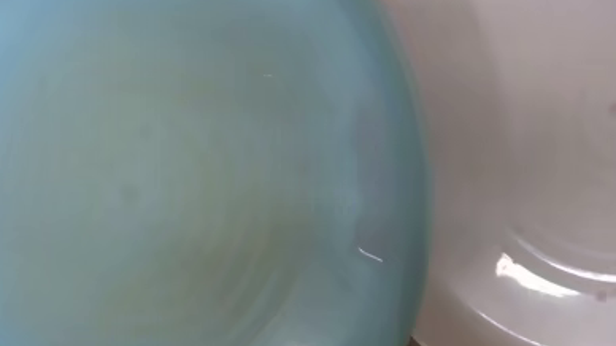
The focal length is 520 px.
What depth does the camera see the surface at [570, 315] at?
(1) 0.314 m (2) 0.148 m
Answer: 2
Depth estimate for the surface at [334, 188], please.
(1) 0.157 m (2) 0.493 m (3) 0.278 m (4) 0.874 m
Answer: 1
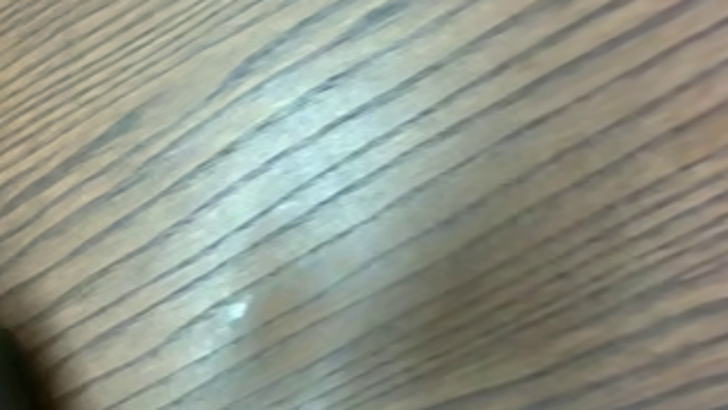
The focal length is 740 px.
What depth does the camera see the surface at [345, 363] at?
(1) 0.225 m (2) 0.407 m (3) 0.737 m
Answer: 1
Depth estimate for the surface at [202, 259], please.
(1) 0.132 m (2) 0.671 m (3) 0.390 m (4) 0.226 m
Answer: 4
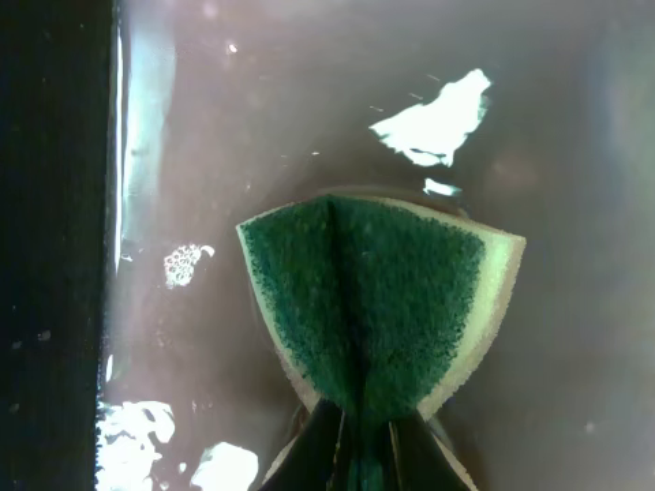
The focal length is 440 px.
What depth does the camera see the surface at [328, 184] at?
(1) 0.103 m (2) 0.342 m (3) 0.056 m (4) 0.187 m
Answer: 1
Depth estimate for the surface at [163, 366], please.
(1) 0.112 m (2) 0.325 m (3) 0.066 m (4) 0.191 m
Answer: 1
